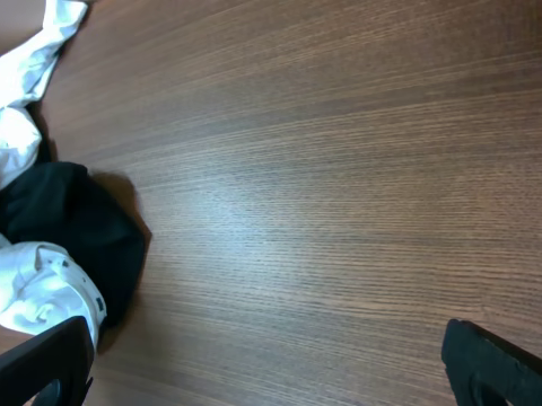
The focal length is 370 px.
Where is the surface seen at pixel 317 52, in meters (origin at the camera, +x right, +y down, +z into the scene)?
(0.040, -0.127, 0.306)

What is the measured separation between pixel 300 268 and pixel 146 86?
11.01 inches

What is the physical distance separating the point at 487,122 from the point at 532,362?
205 millimetres

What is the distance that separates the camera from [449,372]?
0.305 feet

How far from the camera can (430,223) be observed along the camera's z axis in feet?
0.788

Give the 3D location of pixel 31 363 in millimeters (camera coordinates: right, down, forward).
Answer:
(-47, 31, 71)

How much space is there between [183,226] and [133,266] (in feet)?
0.234

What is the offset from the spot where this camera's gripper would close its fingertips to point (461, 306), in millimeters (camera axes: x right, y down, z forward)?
(116, 29, 128)

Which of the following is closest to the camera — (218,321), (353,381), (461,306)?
(461,306)

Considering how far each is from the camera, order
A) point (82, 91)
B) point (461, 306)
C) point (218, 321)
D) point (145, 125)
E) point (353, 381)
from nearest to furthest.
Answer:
point (461, 306) < point (353, 381) < point (218, 321) < point (145, 125) < point (82, 91)

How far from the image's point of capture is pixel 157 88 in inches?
15.93

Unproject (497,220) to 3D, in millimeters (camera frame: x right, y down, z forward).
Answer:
(139, 11, 221)

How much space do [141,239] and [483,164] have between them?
308 mm

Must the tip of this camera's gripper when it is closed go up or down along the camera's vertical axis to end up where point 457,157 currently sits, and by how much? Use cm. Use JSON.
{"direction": "up", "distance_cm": 6.5}

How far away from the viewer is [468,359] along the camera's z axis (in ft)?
0.276

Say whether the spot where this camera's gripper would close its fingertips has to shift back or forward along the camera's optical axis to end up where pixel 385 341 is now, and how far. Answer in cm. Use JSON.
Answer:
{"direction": "forward", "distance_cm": 14.7}

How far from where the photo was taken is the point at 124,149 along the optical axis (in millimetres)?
417

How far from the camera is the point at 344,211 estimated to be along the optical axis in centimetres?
27.2

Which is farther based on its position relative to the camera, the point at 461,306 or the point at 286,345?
the point at 286,345

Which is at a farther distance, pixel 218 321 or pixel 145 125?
pixel 145 125

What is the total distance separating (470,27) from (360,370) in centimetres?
24.6

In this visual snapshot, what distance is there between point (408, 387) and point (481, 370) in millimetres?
177

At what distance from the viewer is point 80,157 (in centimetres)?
45.9

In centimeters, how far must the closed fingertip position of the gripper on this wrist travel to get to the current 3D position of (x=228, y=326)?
22.6

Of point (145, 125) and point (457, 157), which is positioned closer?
point (457, 157)

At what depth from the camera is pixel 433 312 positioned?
0.231 meters

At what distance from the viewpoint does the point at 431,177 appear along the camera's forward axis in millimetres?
244
